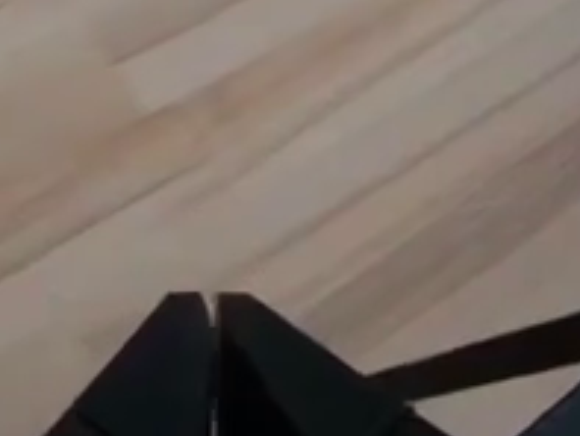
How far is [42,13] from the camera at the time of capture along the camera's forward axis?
1.127 feet

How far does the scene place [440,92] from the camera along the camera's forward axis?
1.357ft

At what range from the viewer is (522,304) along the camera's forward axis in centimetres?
39.8

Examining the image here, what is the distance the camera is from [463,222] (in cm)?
39.8

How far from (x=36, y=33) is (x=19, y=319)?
107 mm

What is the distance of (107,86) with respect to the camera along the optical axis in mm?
346

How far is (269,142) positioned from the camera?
0.370 meters

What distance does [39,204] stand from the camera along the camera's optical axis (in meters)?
0.321

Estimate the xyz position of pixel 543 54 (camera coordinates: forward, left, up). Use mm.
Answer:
(446, -110, 73)

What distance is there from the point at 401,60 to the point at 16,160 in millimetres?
172

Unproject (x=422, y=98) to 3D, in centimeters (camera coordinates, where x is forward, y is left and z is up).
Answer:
(40.9, -5.3, 5.0)

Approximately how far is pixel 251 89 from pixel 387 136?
60 millimetres

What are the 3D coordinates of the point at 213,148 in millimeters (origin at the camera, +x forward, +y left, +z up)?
(358, 30, 26)

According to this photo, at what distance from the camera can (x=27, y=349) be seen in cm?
30.4

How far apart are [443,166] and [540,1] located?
0.108 metres

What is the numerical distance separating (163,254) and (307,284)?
0.056 m

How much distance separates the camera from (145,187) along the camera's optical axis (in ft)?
1.118

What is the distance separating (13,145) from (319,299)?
12.4 centimetres
